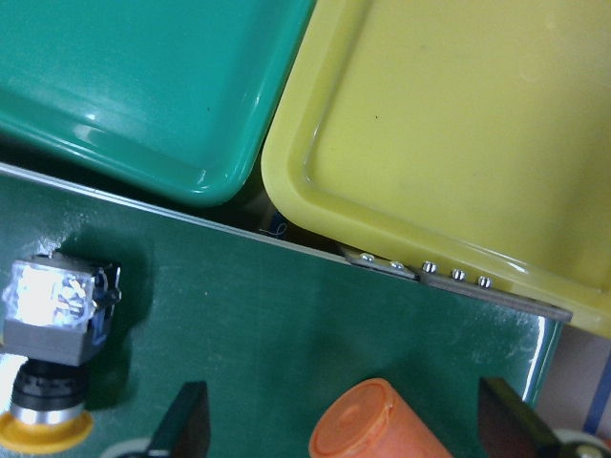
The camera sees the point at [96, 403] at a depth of 0.21 m.
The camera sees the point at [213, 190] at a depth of 0.24 m.
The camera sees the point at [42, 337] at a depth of 0.18 m.
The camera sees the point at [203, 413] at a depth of 0.14 m.
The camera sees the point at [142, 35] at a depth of 0.26 m.
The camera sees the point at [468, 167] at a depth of 0.27 m.
